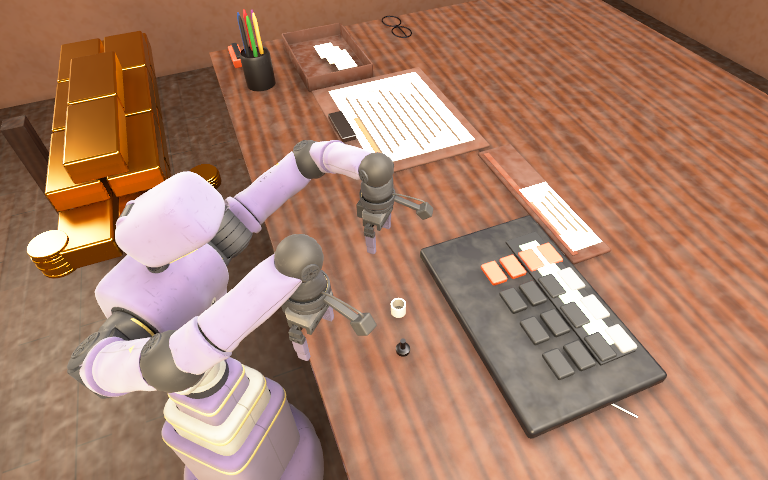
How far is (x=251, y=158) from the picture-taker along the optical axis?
5.323ft

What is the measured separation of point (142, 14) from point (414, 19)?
6.797 ft

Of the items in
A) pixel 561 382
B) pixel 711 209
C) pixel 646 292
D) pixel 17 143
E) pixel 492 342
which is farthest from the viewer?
pixel 17 143

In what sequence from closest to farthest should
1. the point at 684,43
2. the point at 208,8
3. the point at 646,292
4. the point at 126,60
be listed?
the point at 646,292 → the point at 126,60 → the point at 208,8 → the point at 684,43

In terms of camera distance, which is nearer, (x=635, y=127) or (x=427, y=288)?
(x=427, y=288)

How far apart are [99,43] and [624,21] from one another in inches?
85.32

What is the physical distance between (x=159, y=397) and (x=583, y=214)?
5.432 feet

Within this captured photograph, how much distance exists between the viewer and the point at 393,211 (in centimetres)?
143.5

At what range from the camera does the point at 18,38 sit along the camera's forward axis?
10.391 feet

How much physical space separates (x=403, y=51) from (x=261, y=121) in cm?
70.6

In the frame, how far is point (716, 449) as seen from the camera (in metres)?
0.961

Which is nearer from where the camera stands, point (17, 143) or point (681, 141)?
point (681, 141)

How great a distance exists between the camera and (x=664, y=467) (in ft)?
3.090

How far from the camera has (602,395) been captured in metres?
1.006

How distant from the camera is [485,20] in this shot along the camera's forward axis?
2271 millimetres

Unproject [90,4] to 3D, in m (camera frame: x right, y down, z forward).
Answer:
(-1.850, -1.485, 3.186)

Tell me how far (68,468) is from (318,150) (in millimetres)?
1558

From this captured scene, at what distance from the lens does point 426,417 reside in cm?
102.0

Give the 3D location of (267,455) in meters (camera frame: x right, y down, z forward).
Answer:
(-0.320, 0.592, 1.388)

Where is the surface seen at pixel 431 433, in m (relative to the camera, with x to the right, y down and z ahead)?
(0.094, 0.382, 0.997)

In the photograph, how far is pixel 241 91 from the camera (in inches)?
75.12

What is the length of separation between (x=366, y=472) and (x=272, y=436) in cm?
52.1

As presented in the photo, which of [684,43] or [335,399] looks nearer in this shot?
[335,399]
